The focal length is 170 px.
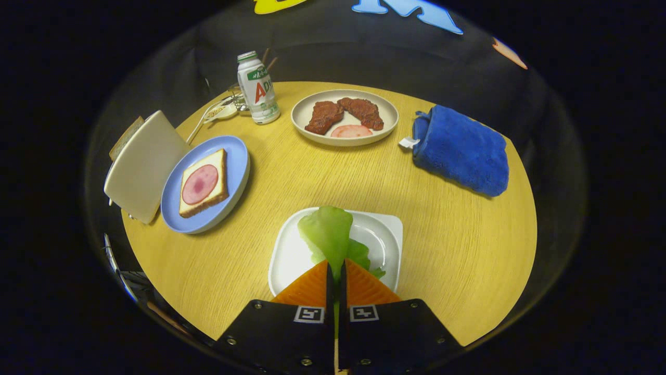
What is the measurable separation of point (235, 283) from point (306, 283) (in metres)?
0.148

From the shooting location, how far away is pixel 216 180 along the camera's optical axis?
21.5 cm

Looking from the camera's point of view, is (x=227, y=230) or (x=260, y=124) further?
(x=260, y=124)

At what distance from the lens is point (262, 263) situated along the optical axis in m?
0.176

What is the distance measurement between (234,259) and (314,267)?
0.137 m

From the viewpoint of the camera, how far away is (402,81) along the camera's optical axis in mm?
410

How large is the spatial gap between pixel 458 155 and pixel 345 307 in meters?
0.275

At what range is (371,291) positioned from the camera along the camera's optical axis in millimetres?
86

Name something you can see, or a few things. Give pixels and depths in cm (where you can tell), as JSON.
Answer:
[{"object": "toaster", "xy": [140, 166]}, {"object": "blue cloth", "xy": [460, 149], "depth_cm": 21.1}, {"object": "leafy greens", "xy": [329, 235]}, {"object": "white tray", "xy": [291, 255], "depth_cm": 17.8}, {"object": "blue plate", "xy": [237, 156], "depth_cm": 24.9}, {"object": "ham slice", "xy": [199, 184], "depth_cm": 21.1}]

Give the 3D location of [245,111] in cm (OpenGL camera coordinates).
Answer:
(-23.1, 22.5, -33.0)

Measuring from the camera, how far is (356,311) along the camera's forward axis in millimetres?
60

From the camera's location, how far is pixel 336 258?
0.133m

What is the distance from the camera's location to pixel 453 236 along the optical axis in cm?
18.8

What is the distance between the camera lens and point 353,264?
12.6cm

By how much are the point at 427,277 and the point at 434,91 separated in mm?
600

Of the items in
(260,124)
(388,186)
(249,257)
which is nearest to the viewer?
(249,257)

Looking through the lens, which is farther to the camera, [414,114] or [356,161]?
[414,114]

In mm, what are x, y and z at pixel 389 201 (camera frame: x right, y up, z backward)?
(71, -20, -221)
